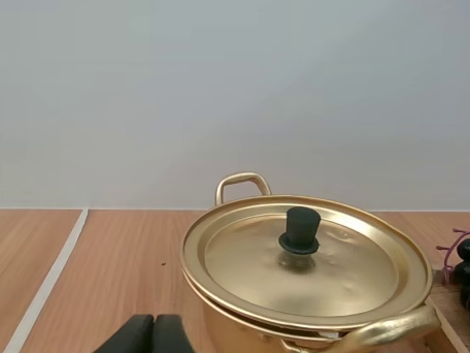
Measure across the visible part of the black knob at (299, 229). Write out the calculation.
Real span: about 3.3 cm
Endpoints: (298, 254), (300, 207)
Span in pixels = sqrt((300 - 298)^2 + (254 - 207)^2) = 47 px
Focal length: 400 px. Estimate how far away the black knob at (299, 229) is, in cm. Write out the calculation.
Depth = focal length * real span / span in pixels = 400 * 3.3 / 47 = 28.1 cm
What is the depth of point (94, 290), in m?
0.366
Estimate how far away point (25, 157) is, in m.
0.471
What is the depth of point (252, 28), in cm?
39.4
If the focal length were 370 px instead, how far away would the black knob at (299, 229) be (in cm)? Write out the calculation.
Depth = focal length * real span / span in pixels = 370 * 3.3 / 47 = 26.0 cm
